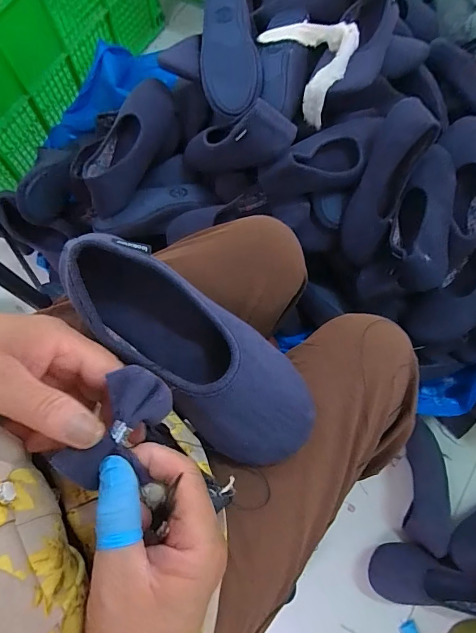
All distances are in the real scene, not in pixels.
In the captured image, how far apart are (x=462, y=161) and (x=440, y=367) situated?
366mm

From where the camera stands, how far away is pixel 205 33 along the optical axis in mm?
697

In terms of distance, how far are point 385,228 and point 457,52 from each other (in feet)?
1.441

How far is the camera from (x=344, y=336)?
35.4 cm

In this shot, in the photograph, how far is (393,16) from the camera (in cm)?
69.3

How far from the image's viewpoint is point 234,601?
27.2 centimetres

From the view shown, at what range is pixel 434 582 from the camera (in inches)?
25.30

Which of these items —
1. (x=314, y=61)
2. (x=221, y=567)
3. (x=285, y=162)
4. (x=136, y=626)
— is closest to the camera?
(x=136, y=626)

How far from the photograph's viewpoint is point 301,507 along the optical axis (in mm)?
296

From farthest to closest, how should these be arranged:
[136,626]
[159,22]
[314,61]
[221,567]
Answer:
[159,22], [314,61], [221,567], [136,626]

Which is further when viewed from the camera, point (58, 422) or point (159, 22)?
point (159, 22)

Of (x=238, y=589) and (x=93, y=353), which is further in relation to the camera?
(x=238, y=589)

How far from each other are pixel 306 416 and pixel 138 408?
14.6cm

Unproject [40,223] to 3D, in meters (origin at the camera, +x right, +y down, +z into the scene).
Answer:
(-0.391, -0.180, 0.759)

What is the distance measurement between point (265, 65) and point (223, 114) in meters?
0.114

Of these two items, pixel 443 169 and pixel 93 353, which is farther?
pixel 443 169

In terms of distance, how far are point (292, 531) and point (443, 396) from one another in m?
0.608

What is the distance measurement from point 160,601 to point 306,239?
63.4 centimetres

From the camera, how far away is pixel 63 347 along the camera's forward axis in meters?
0.208

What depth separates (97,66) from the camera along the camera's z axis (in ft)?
3.246

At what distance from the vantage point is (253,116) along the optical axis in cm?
57.7

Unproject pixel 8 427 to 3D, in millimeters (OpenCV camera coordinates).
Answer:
(-137, 67, 218)

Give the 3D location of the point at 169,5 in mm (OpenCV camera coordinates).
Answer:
(-202, -904, 1183)
